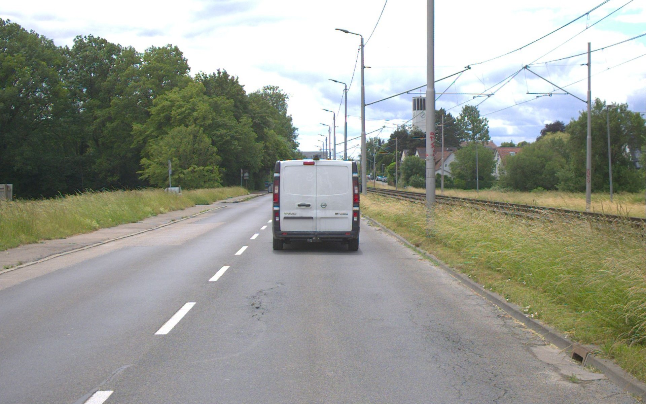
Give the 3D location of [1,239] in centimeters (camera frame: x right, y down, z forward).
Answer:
(-688, 89, 2481)

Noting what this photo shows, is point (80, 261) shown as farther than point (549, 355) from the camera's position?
Yes

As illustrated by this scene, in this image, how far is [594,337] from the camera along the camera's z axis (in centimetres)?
1036

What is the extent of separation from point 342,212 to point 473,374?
14.1m

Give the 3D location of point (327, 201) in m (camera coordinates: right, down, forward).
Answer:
(0.14, 0.06, 23.30)

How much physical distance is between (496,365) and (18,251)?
16944mm

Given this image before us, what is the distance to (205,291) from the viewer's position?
51.8ft

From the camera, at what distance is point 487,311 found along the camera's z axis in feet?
45.2

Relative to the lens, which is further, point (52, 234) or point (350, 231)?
point (52, 234)

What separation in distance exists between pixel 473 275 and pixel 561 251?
523 centimetres

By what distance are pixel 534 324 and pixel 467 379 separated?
337cm

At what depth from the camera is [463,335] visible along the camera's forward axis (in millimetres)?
11627

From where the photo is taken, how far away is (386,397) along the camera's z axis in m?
8.20

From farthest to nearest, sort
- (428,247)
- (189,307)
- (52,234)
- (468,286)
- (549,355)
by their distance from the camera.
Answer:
(52,234), (428,247), (468,286), (189,307), (549,355)

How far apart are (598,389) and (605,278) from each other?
1.59m

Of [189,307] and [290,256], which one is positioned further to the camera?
[290,256]

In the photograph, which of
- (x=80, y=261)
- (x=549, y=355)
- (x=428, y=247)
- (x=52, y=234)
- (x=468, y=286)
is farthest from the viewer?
(x=52, y=234)

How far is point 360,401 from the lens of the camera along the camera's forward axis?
8078 mm

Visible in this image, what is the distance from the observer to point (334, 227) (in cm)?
2331

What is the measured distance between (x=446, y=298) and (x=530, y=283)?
3.93 ft

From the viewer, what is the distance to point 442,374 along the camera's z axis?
9.41 metres

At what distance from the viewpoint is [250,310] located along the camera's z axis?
13517 mm

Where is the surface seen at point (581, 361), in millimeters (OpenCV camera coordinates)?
(2238, 1388, 9891)
